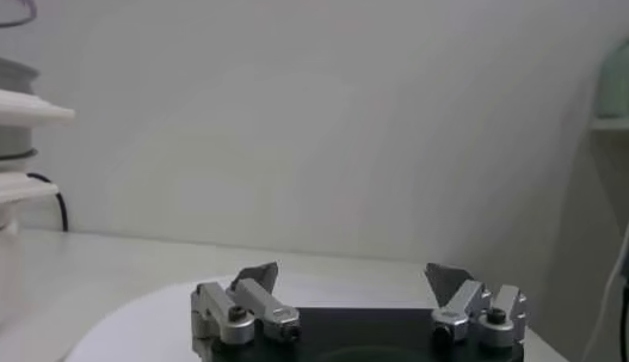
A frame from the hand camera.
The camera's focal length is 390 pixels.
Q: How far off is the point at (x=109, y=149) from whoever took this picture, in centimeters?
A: Roughly 61.8 cm from the viewpoint.
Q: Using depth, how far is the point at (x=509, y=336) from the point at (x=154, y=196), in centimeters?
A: About 58.9 cm.
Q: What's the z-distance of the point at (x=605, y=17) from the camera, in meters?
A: Maybe 0.630 m.
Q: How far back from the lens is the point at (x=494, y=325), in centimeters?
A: Roughly 14.2 cm.
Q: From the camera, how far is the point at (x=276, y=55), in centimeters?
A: I'd estimate 61.3 cm.
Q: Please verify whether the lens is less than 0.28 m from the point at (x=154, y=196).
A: No.
